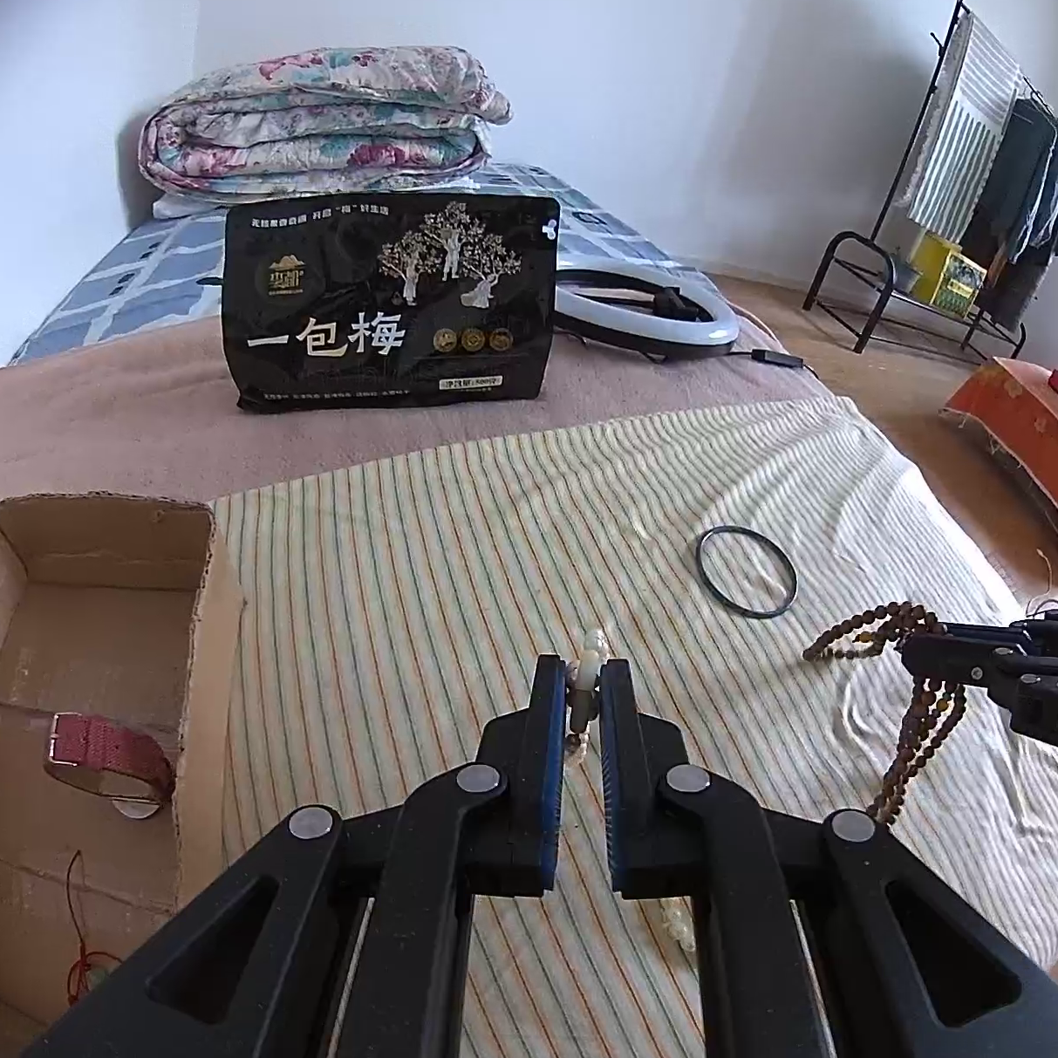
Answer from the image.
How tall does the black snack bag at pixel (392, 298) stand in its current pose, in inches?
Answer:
5 inches
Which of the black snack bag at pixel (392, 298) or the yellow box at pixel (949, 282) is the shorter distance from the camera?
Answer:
The black snack bag
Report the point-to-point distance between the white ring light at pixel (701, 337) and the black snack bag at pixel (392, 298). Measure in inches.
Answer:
11 inches
